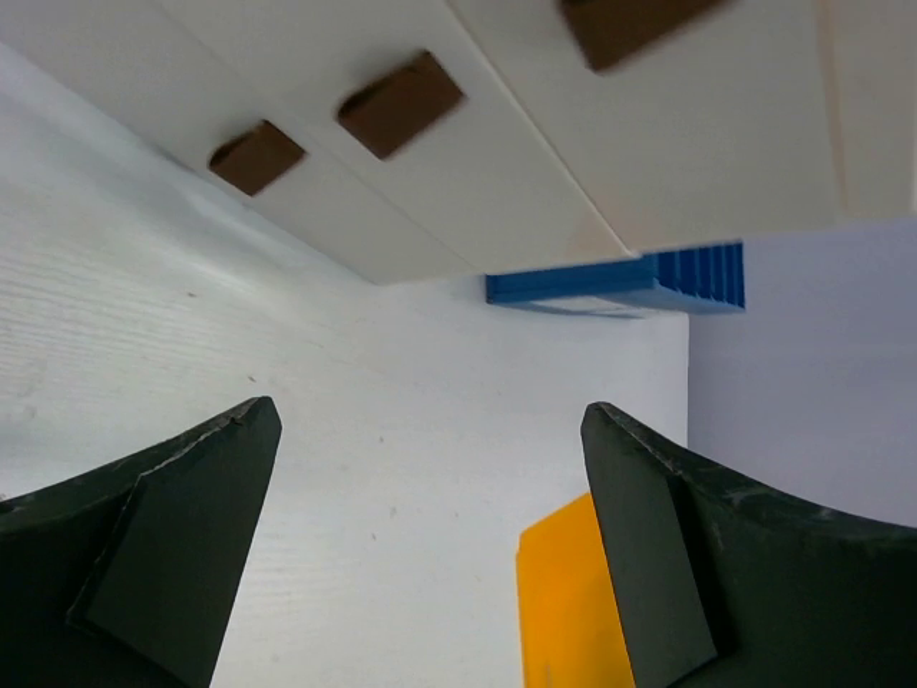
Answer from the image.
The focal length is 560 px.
Is the brown drawer handle near 393,108 leftward or rightward of the gripper?
=> Left.
In the photo, does the blue rack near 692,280 appear to the left of the hand?
=> No.
How far in front of the tool tip does the blue rack sit along the gripper's pointing direction, ignoring sideways offset?
=> Roughly 0.236 m.
How far ahead of your fingertips is the brown drawer handle near 393,108, counting only the way the gripper faces?
=> Roughly 0.082 m.
